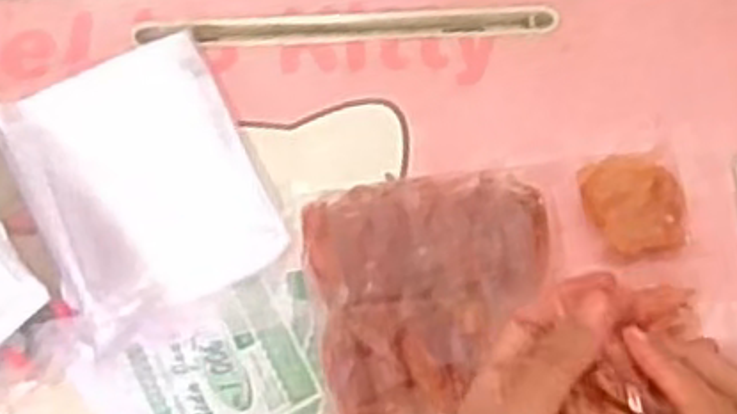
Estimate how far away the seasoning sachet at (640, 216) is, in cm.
68.5
